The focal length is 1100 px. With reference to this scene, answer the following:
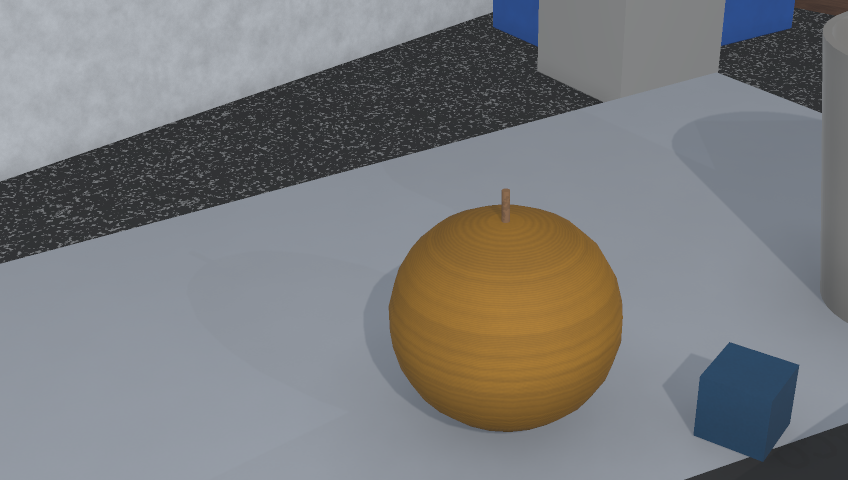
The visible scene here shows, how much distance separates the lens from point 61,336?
1.317 ft

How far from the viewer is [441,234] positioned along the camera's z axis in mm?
329

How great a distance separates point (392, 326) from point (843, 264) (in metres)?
0.17

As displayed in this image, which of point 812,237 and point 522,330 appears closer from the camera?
point 522,330

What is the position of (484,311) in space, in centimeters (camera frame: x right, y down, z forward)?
(1.7, 2.0, 30.7)

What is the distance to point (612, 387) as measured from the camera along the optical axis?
0.36 meters

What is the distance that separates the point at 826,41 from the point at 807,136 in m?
0.19

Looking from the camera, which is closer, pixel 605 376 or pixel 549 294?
pixel 549 294

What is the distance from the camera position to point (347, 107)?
3062mm

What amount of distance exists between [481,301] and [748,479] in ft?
0.32

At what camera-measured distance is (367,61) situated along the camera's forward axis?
340.0 cm

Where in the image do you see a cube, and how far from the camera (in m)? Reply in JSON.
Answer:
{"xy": [745, 400], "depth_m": 0.323}

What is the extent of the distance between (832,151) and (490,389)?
0.15m

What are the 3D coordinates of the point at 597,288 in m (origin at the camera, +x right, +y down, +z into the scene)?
(0.050, 0.014, 0.319)

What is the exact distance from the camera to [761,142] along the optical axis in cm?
53.7

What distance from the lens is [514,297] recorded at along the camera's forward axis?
0.31 metres

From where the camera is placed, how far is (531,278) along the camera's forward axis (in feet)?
1.01

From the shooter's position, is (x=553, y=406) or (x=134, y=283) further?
(x=134, y=283)
